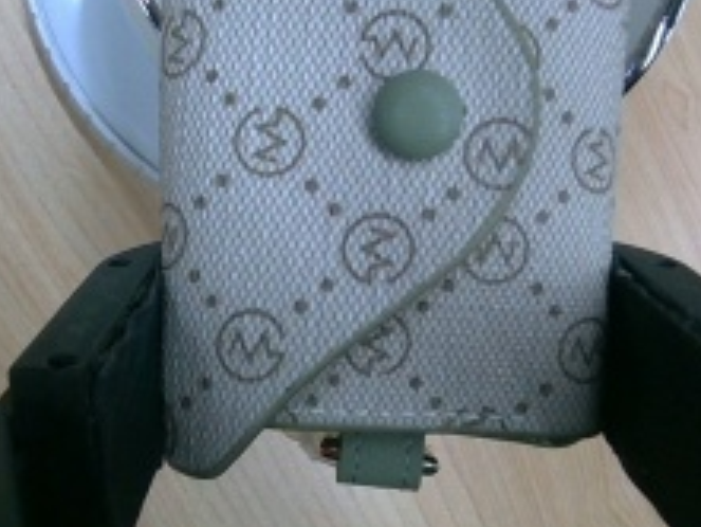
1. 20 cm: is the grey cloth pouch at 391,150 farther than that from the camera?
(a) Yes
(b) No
b
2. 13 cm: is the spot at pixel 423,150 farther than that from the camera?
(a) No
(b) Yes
a
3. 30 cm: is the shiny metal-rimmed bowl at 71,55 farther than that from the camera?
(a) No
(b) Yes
a
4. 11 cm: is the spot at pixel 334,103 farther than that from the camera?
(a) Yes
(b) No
b
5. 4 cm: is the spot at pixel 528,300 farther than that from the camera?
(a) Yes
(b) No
a
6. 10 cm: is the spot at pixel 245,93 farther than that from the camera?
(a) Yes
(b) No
b
